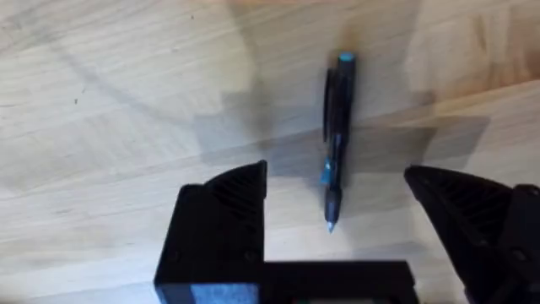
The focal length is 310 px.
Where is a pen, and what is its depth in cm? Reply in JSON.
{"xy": [337, 139], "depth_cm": 19.9}
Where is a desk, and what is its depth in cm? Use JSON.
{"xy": [102, 101], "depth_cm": 19.2}
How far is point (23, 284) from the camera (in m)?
0.313
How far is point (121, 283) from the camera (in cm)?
30.8
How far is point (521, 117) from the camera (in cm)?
19.3
